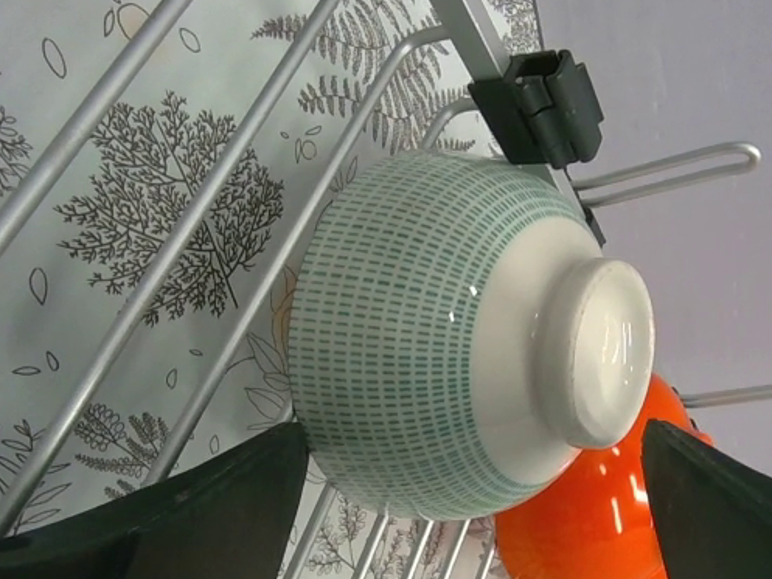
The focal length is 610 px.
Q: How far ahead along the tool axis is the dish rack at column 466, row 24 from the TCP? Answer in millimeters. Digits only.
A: 74
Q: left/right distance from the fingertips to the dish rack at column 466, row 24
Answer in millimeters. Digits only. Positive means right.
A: -1
